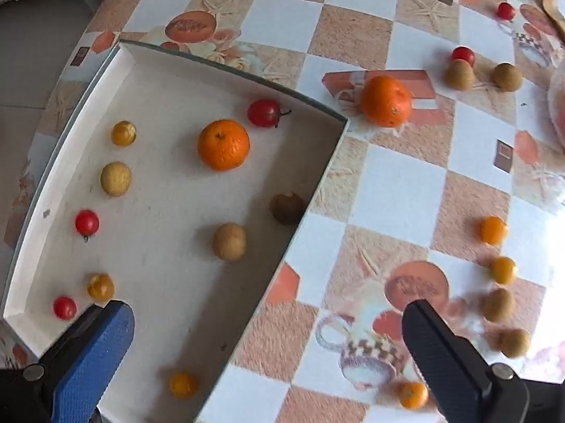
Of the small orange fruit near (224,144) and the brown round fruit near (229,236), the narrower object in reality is the brown round fruit.
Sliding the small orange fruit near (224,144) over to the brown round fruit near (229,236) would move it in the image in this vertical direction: down.
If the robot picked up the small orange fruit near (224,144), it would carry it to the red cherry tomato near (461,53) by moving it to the right in the frame.
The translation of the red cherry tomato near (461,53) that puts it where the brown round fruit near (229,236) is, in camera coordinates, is 19.1 cm to the left, 15.2 cm down and 0.2 cm back.
